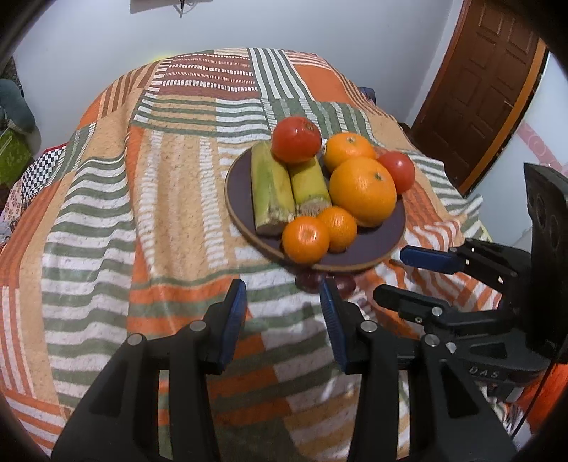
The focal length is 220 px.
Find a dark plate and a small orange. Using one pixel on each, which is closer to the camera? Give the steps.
Dark plate: at (373, 244), depth ≈ 19.0 cm
Small orange: at (306, 235), depth ≈ 14.9 cm
Compare the depths: 14.9 < 19.0
Closer to the camera: small orange
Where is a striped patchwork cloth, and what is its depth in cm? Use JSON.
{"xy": [125, 239], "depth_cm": 16.6}
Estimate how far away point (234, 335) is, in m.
0.08
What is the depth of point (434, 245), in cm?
18.9
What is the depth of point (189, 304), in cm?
14.3
